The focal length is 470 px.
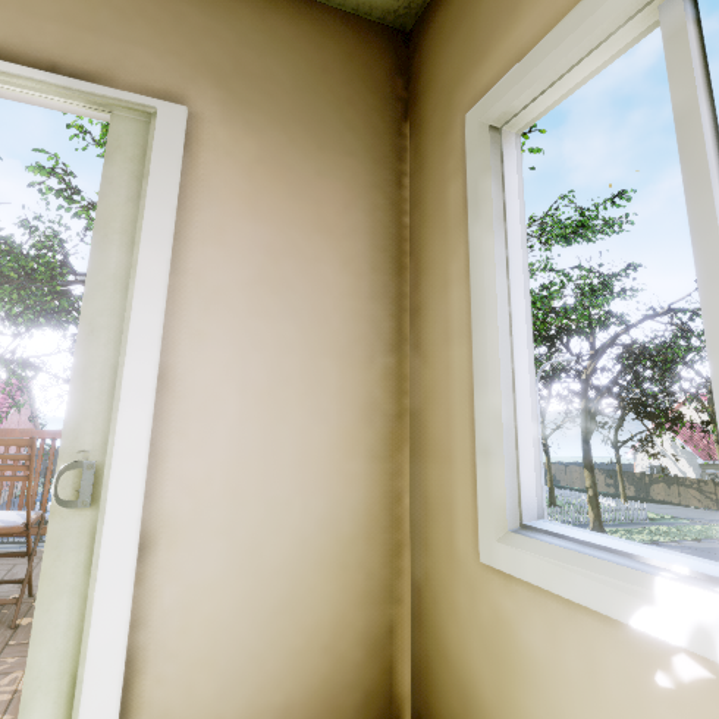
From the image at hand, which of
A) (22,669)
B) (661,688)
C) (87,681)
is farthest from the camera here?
(22,669)

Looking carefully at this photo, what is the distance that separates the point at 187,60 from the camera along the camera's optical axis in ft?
5.23

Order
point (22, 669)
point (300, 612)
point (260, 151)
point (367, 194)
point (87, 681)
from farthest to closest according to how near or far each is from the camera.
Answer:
point (22, 669), point (367, 194), point (260, 151), point (300, 612), point (87, 681)

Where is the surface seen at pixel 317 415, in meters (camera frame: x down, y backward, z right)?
(0.19, -1.65, -0.15)

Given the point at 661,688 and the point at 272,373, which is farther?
the point at 272,373

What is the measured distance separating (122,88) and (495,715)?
7.14 ft

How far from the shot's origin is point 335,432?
5.46 feet

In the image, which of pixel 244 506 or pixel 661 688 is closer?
pixel 661 688

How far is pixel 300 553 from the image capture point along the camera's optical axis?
1.57 m

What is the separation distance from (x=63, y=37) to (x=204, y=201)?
2.34ft

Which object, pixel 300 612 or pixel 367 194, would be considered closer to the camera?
pixel 300 612

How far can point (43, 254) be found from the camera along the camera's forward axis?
11.5 metres

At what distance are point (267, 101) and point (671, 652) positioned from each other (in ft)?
6.30

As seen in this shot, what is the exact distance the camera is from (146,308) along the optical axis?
1419mm

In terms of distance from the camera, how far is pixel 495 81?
1452 mm

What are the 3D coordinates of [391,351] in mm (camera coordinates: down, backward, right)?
(-38, -1796, 111)

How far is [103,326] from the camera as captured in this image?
4.55ft

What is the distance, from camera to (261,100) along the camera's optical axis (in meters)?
1.70

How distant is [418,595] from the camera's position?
1.66m

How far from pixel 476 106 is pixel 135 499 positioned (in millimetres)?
1622

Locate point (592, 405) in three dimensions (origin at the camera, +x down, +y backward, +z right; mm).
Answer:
(2380, -27064, 12569)

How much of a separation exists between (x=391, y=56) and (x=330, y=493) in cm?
183

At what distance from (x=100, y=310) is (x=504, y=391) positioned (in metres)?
1.22
